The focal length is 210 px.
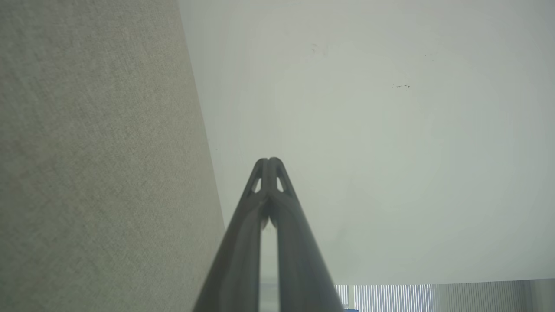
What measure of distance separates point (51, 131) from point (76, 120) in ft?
0.062

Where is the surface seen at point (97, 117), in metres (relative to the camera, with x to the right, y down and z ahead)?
(-0.133, -0.024, 0.155)

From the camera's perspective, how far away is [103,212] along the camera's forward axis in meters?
0.159

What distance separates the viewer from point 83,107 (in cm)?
14.3

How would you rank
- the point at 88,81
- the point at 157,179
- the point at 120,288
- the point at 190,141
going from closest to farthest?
the point at 88,81
the point at 120,288
the point at 157,179
the point at 190,141

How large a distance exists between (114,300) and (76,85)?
0.571 feet

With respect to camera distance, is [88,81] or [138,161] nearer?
[88,81]

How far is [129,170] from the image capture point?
18.7cm

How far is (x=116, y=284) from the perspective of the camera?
17.3cm

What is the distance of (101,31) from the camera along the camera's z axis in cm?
15.6

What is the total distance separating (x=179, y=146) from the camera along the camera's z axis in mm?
278

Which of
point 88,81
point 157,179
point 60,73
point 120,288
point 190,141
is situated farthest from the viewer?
point 190,141

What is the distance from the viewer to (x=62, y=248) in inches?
5.07

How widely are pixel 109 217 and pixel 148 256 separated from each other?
0.241ft

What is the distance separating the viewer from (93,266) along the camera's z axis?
15.1 cm

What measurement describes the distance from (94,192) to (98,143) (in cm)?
3.6

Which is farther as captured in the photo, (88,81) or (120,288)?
(120,288)

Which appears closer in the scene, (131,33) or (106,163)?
(106,163)

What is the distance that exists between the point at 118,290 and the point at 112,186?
0.093 m

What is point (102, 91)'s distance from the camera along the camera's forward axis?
0.525ft

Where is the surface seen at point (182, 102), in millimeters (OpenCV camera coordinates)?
(-129, -65, 295)

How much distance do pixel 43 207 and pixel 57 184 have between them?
1.5cm

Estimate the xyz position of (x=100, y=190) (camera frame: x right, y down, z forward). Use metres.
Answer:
(-0.131, 0.032, 0.156)
